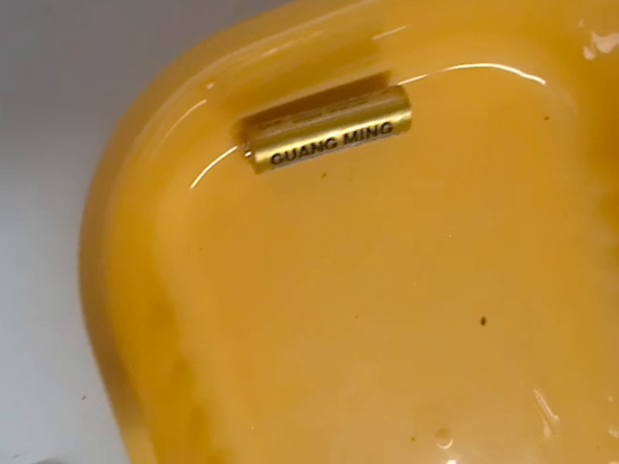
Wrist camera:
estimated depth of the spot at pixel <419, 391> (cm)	20
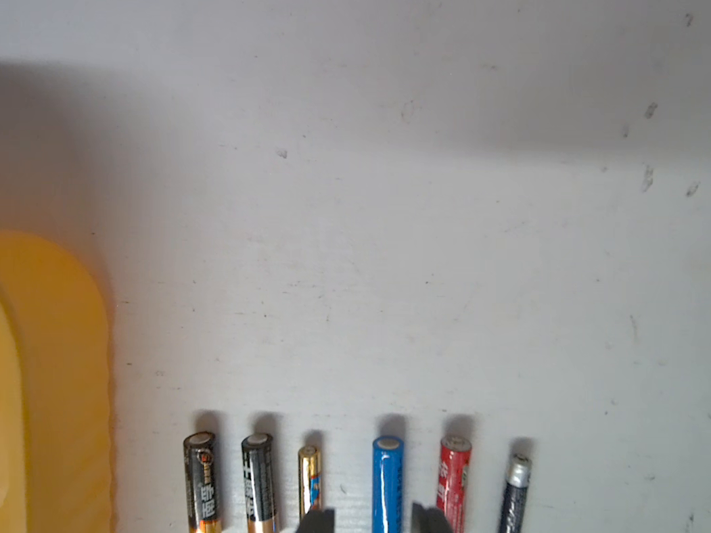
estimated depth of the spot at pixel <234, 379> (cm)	21
